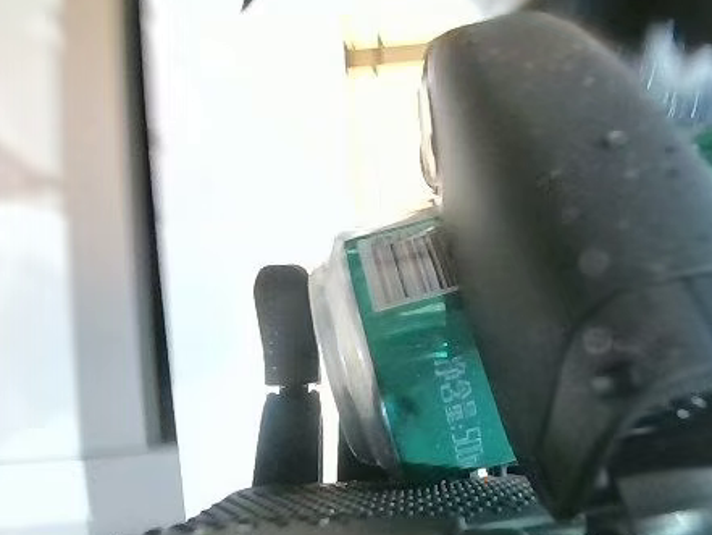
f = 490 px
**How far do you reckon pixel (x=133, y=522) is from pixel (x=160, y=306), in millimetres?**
139

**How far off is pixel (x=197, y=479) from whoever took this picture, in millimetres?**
296

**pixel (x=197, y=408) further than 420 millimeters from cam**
no

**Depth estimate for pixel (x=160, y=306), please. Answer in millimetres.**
298

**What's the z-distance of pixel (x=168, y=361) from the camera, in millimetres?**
301

